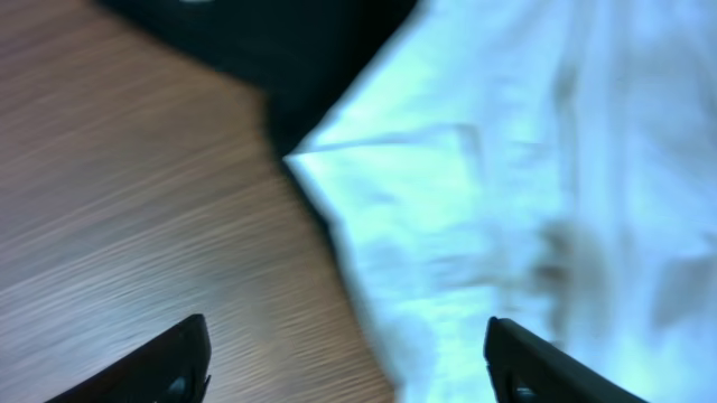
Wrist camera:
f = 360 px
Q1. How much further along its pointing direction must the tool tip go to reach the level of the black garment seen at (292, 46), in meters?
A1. 0.123 meters

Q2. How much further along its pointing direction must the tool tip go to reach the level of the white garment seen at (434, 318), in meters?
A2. 0.054 meters

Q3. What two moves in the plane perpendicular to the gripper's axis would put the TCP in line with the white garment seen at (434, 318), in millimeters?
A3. right by 35 millimeters and down by 44 millimeters

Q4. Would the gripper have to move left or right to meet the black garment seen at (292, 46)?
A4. left

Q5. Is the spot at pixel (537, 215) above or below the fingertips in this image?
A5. above

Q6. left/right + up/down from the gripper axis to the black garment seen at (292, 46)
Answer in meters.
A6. left by 0.031 meters and up by 0.066 meters

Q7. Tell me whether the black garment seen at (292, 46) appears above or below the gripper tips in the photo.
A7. above

